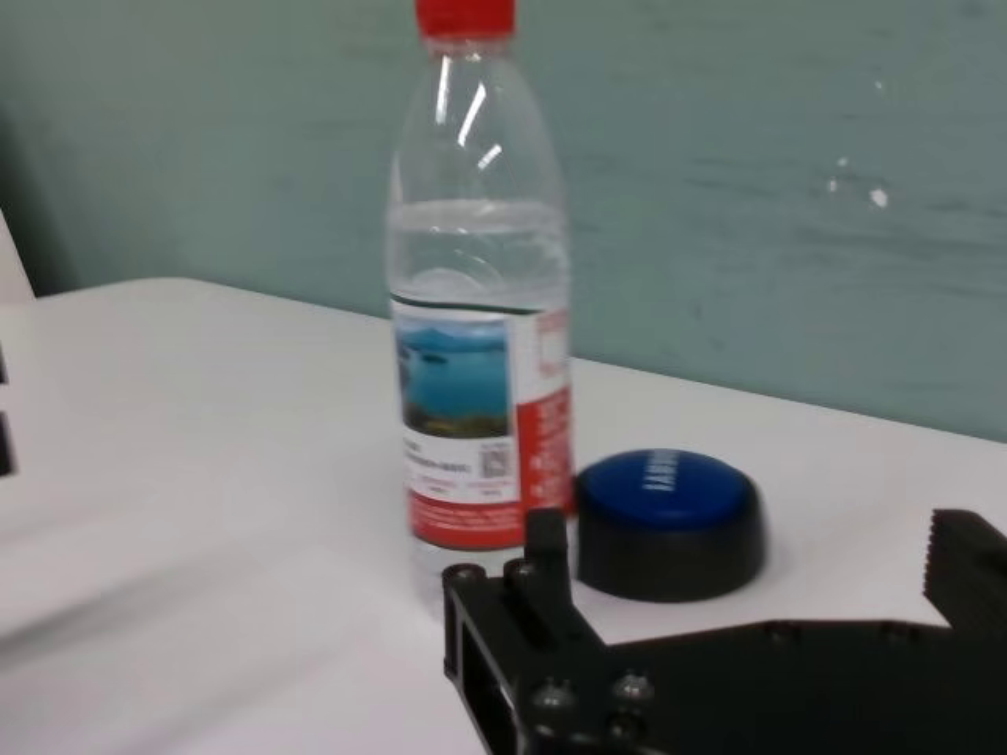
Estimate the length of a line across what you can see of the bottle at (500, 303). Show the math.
Physical size ≈ 5.9 cm
Opposite edges: (392, 305), (567, 303)
Apparent size = √((567 - 392)² + (305 - 303)²) = 175 px
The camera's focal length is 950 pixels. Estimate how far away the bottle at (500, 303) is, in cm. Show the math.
Depth = focal length × physical size / apparent size = 950 × 5.9 / 175 = 32.0 cm
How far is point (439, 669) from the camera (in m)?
0.333
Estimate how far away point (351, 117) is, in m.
0.766
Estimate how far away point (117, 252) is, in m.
1.075
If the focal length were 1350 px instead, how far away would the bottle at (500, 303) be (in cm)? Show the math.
Depth = focal length × physical size / apparent size = 1350 × 5.9 / 175 = 45.5 cm
